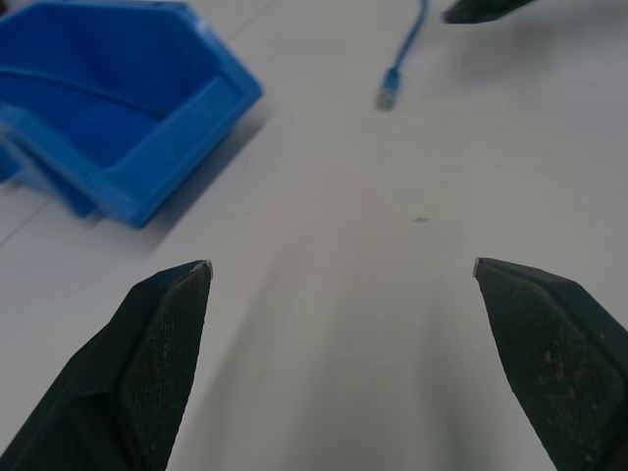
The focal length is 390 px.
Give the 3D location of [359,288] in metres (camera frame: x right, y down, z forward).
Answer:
(0.020, 0.023, 0.172)

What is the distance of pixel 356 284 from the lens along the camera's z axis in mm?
174

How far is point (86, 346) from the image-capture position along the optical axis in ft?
0.208

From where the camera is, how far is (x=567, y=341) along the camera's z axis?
0.067 meters

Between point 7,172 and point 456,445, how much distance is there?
0.935ft

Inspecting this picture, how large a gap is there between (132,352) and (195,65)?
0.741 ft

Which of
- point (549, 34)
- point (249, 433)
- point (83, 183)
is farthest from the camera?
point (549, 34)

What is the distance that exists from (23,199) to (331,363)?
248mm

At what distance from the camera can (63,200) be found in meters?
0.201

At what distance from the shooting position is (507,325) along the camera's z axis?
8.7 cm

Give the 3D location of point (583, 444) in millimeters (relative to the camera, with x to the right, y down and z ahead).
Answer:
(44, 34, 63)

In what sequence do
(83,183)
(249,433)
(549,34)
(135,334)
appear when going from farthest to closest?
(549,34) → (83,183) → (249,433) → (135,334)

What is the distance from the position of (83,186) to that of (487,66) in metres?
0.259

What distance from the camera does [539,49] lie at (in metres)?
0.265

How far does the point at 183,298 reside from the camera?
3.27 inches

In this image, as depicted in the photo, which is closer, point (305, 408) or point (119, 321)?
point (119, 321)

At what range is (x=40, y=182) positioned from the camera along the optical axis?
0.665 feet

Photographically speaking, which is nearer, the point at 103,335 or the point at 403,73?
the point at 103,335

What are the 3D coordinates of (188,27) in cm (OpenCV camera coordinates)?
(-7.2, -12.1, 22.1)

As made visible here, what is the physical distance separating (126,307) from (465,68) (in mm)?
272

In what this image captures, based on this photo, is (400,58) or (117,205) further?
(400,58)

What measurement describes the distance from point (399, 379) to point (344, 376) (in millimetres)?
21

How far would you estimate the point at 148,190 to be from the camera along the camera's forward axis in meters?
0.195
